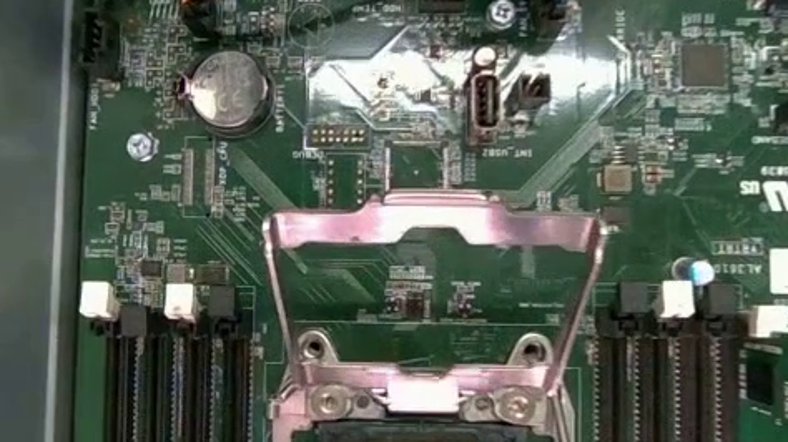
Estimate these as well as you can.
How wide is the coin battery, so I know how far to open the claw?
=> 21 mm
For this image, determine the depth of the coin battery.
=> 168 mm
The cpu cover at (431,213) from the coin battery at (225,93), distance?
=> 79 mm
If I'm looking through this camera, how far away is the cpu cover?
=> 115 mm
